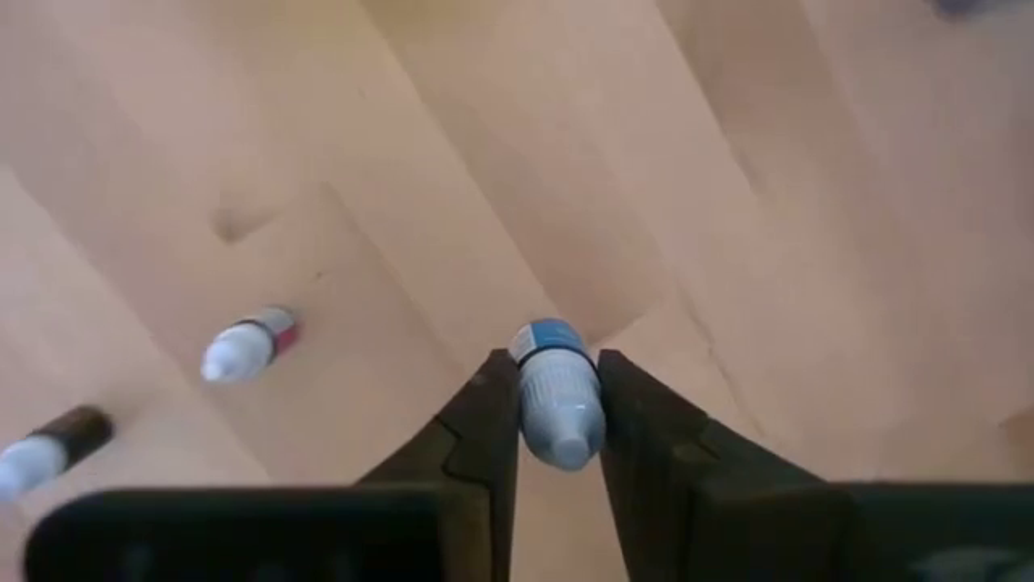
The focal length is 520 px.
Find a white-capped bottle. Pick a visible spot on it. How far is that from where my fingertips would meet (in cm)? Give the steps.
Where the fingertips would meet: at (569, 381), depth ~ 10.9 cm
White-capped bottle: at (246, 348), depth ~ 17.0 cm
Forward = object depth - fingertip depth = 17.0 - 10.9 = 6.1 cm
Right of the fingertips ~ -10.0 cm
Down from the fingertips ~ 0.0 cm
Total distance = sqrt(forward**2 + right**2 + down**2) = sqrt(6.1**2 + (-10.0)**2 + 0.0**2) = 11.7 cm
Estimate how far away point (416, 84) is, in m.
0.191
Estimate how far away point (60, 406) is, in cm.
20.6
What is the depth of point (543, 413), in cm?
8.7
